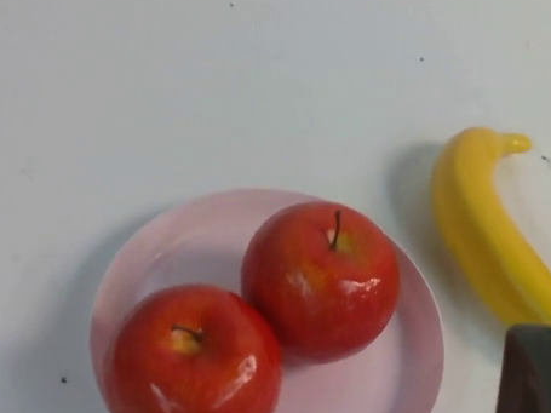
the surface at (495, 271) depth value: 396 millimetres
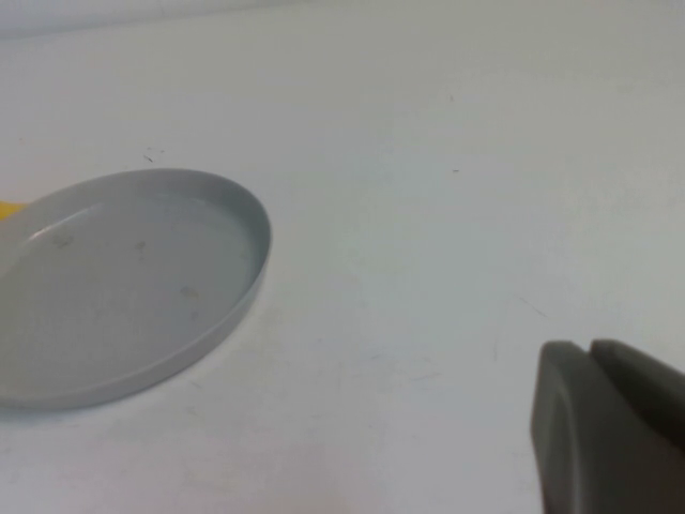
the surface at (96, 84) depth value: 570 millimetres
